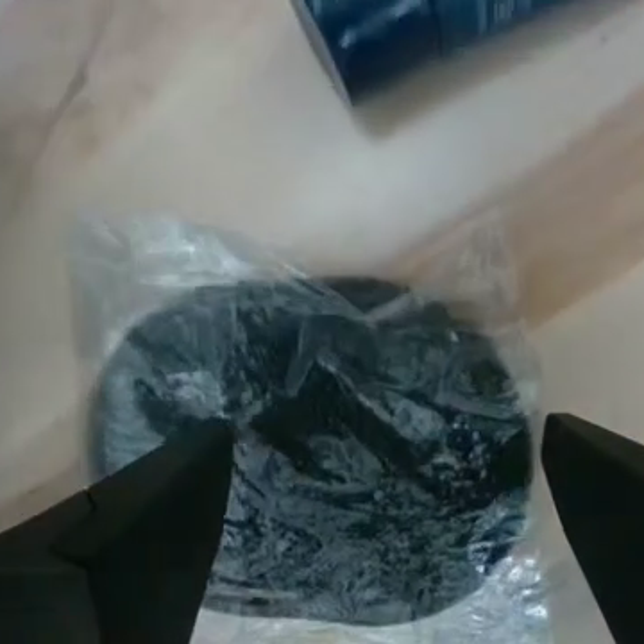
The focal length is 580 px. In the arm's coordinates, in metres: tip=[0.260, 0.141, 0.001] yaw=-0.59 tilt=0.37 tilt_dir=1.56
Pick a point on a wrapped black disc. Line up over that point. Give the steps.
Wrapped black disc: at (310, 446)
Spot straight below the gripper: (404, 413)
Error right in the picture ≈ -0.021 m
Error up in the picture ≈ -0.008 m
Picture right, in the arm's axes = (cos(yaw), sin(yaw)) = (cos(-0.59), sin(-0.59)) = (0.831, -0.556)
Picture up, in the arm's axes = (-sin(yaw), cos(yaw)) = (0.556, 0.831)
Move = error right × picture right + error up × picture up = -0.021 × (0.831, -0.556) + (-0.008) × (0.556, 0.831) = (-0.022, 0.005) m
Target = tip + move = (0.260, 0.141) + (-0.022, 0.005) = (0.238, 0.146) m
Distance to move = √((-0.022)² + 0.005²) = 0.023 m
Lined up before the move (within 0.02 m)? 0.023 ≥ 0.02, so no
